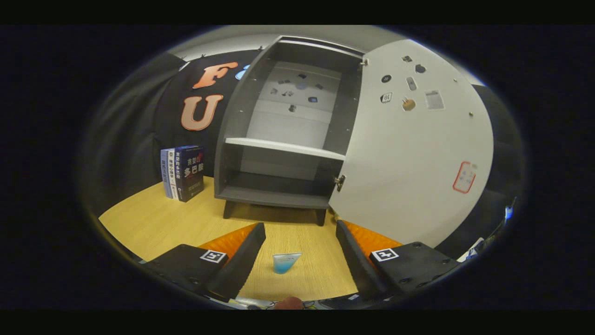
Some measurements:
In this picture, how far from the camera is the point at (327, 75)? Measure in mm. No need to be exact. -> Maybe 672 millimetres.
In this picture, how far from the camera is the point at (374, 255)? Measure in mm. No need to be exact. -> Maybe 72 millimetres.
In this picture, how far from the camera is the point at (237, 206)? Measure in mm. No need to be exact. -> Maybe 597 millimetres.
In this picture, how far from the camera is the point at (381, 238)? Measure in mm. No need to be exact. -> Maybe 100 millimetres.
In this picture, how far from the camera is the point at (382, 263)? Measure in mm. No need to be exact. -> Maybe 62 millimetres.
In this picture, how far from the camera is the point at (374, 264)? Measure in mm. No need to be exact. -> Maybe 68 millimetres.
